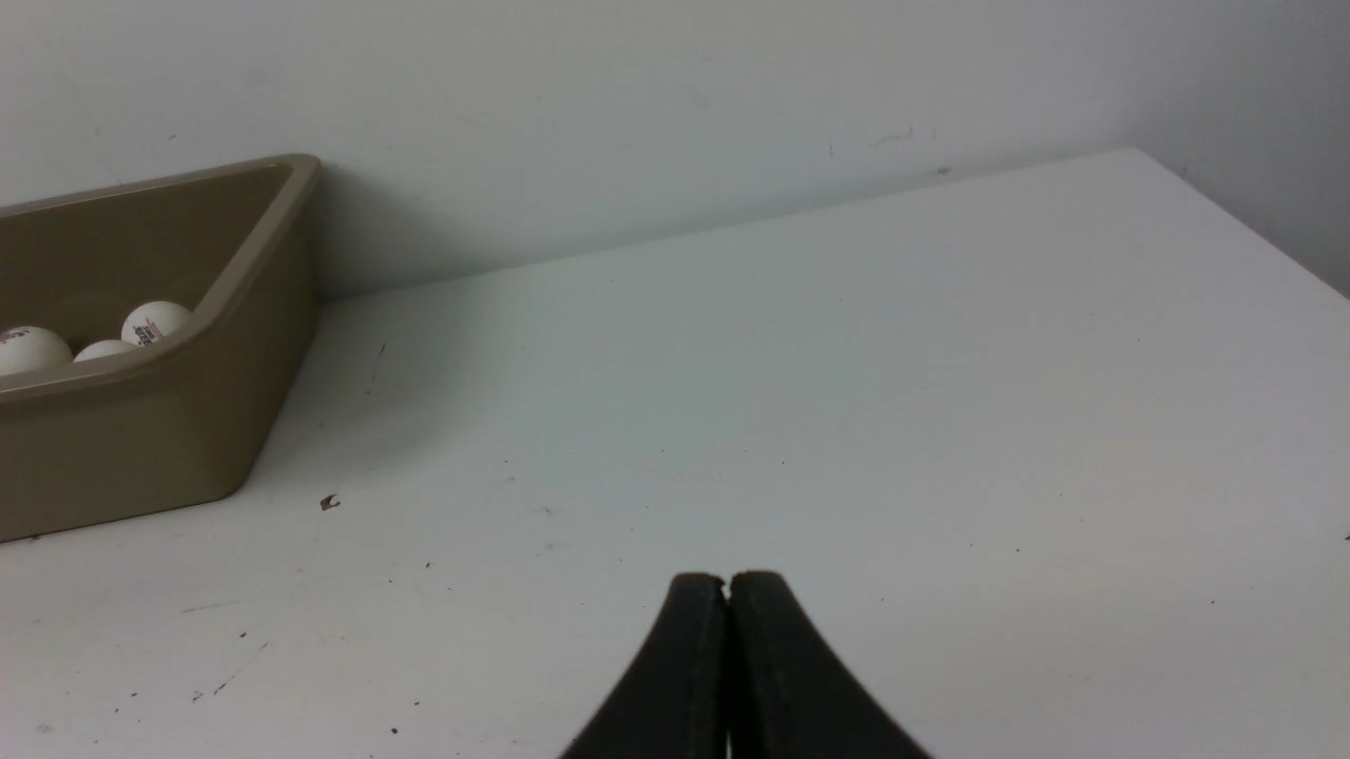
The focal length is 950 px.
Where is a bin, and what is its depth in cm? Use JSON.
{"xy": [137, 442], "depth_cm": 39.3}
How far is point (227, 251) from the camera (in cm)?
54.8
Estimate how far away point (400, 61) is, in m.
0.522
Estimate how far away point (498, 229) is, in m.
0.582
